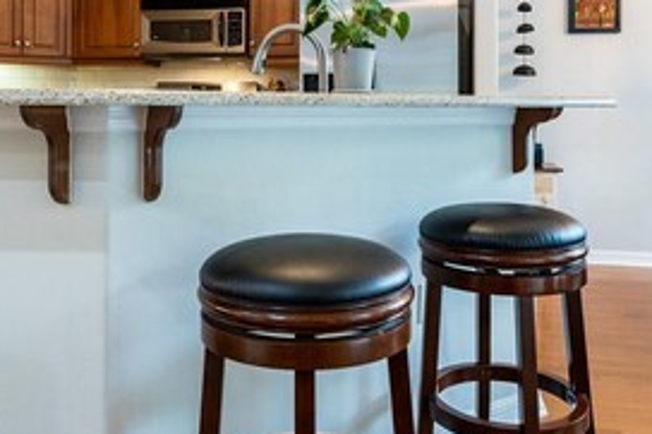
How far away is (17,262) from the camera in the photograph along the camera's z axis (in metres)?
1.42

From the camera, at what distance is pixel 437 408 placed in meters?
1.70

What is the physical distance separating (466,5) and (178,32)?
5.73ft

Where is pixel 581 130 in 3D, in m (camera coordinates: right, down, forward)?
(1.57, -0.55, 4.22)

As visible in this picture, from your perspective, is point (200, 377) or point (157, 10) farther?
point (157, 10)

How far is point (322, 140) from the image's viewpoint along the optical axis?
1648 mm

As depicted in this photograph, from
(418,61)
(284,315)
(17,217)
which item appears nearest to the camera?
(284,315)

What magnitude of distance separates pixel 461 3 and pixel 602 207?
1534 mm

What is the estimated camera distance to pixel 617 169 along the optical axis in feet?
13.9

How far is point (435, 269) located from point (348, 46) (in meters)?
0.63

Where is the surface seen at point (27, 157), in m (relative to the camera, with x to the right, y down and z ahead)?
(-0.62, -0.13, 1.38)

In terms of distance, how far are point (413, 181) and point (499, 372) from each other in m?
0.54

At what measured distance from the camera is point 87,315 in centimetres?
141

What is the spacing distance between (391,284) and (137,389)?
617 mm

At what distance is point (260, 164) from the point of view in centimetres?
156

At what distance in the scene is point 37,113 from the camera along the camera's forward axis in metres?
1.26

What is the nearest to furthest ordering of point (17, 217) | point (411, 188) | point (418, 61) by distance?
point (17, 217), point (411, 188), point (418, 61)

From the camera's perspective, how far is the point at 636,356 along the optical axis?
2.81 meters

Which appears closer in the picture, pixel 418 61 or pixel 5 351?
pixel 5 351

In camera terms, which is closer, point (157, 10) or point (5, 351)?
point (5, 351)

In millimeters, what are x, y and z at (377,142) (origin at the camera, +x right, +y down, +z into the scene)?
(129, -198, 1738)

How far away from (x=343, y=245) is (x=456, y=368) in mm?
763

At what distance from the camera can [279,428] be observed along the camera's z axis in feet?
5.56
